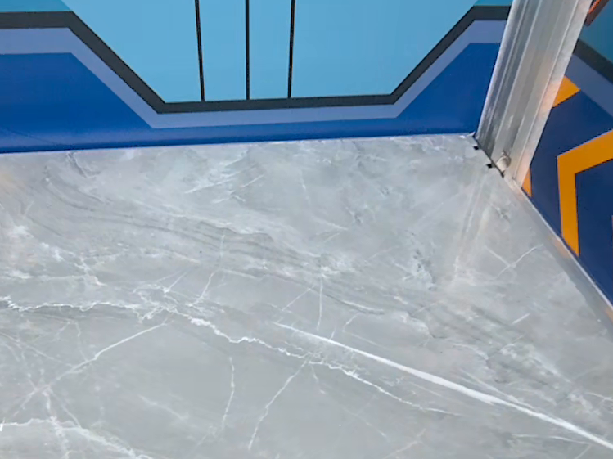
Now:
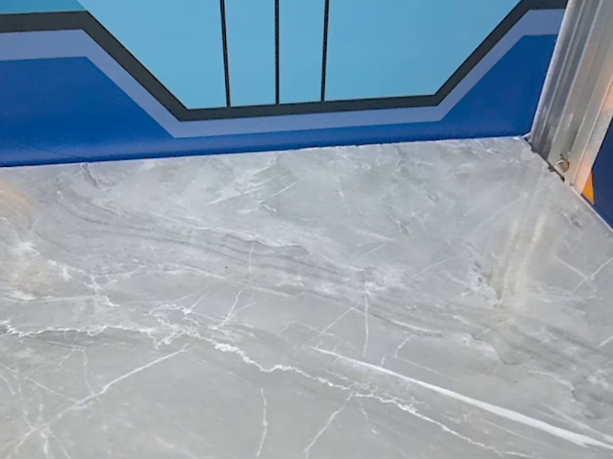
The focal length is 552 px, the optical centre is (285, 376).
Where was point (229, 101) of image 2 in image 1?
[203, 96]
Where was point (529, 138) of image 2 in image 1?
[475, 136]
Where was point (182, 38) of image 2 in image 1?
[164, 36]
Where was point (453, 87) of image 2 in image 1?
[408, 87]
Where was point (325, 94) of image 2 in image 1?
[291, 91]
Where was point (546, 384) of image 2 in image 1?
[466, 354]
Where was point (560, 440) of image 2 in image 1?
[472, 399]
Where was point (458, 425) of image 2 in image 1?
[392, 387]
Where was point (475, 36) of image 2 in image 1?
[426, 42]
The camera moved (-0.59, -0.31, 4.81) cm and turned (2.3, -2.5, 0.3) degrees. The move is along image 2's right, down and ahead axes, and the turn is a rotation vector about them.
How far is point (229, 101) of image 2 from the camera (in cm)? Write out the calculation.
Match in image 1: (203, 96)
Lens distortion: small, but non-square pixels can throw off triangulation
Depth by eye ≈ 41.1 cm
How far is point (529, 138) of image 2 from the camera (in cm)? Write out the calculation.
Match in image 1: (475, 136)
Lens distortion: small, but non-square pixels can throw off triangulation
Depth by eye ≈ 46.0 cm
